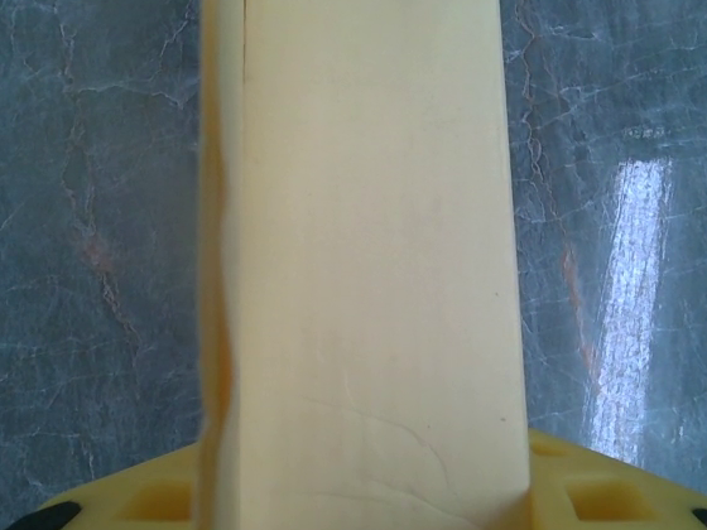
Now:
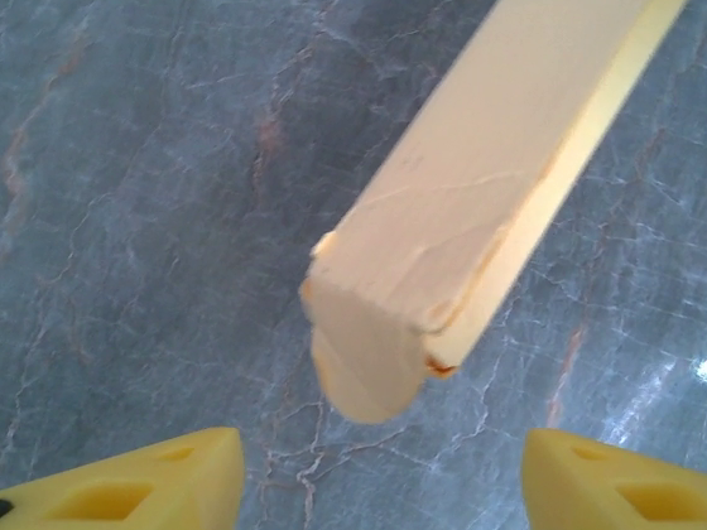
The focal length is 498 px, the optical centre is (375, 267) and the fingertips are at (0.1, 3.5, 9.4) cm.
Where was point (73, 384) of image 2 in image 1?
out of view
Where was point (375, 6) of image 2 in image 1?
[120, 23]
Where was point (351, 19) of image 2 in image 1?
[103, 57]
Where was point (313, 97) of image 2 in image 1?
[120, 177]
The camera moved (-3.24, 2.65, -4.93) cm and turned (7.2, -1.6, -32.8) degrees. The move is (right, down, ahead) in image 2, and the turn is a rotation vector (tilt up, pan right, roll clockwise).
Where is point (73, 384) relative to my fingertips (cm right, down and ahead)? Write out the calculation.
Match in image 1: out of view, so can't triangulate
Estimated depth ≈ 20.2 cm
Right of the camera ≈ -12.4 cm
Down from the camera ≈ 4.8 cm
From the fingertips = (right, down, depth) − fingertips = (-12.4, 4.8, 20.2) − (0.1, 3.5, 9.4) = (-12.5, 1.3, 10.8) cm
If I closed now, would that point be between the fingertips? no
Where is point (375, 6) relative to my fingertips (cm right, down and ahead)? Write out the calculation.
Match in image 1: (120, 23)
Lens distortion: small
Corrected for the turn = (120, 23) rotated by (-7.2, 1.6, 32.8) degrees = (295, 9)
Disparity in x = 295 − 375 = -80 px
Pixels from centre = 295 − 375 = -80 px
Depth = (focal length × move right − pixels from centre × move ahead) ÷ disparity = (498 × (-3.24) − (-80) × (-4.93)) ÷ (-80) = (-1613.52 − 394.4) ÷ (-80) = -2007.92 ÷ (-80) = 25.1 cm
Right of the camera = (x − centre x) × depth ÷ focal length = (375 − 375) × 25.1 ÷ 498 = 0.0 cm
Down from the camera = (y − centre y) × depth ÷ focal length = (6 − 267) × 25.1 ÷ 498 = -13.2 cm
From the fingertips = (right, down, depth) − fingertips = (0.0, -13.2, 25.1) − (0.1, 3.5, 9.4) = (-0.1, -16.7, 15.7) cm
If I closed now, would that point be between the fingertips? no
